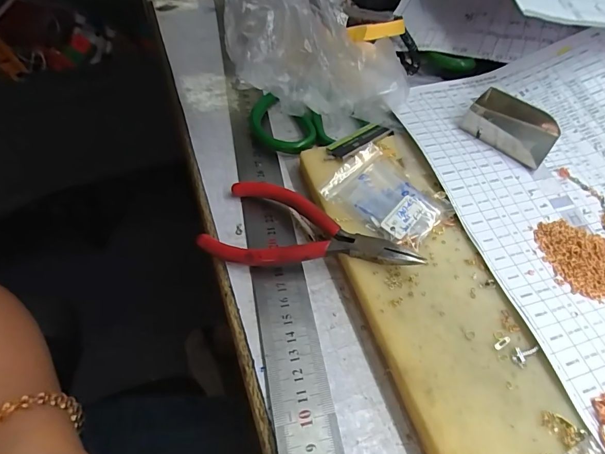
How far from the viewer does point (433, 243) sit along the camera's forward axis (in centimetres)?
21.9

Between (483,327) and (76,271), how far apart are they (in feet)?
3.776

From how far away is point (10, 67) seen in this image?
4.940 ft

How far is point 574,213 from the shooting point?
0.757ft

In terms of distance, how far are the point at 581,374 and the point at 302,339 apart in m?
0.137

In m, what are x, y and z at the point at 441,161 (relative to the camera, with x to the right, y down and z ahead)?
(0.093, -0.043, 0.250)

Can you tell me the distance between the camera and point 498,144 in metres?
0.260

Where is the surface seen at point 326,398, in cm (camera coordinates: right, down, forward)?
(1.2, 8.2, 17.8)

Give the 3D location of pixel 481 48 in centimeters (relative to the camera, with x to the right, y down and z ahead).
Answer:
(15.6, -15.4, 32.9)

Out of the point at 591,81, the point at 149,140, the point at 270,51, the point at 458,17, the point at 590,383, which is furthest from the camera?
the point at 149,140

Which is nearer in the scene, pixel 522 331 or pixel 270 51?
pixel 522 331

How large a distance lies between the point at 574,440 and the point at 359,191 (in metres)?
0.164

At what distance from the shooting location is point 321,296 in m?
0.216

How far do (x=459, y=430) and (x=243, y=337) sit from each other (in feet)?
0.369

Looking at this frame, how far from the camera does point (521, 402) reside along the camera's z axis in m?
0.163

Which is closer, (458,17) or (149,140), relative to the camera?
(458,17)

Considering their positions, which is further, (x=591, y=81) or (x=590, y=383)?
(x=591, y=81)

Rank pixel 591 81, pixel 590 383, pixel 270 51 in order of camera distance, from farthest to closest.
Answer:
pixel 591 81 > pixel 270 51 > pixel 590 383

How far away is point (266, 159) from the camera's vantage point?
28.5cm

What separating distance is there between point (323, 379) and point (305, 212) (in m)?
0.097

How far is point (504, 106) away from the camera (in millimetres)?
279

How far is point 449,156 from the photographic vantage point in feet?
0.832

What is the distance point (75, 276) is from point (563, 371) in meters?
1.177
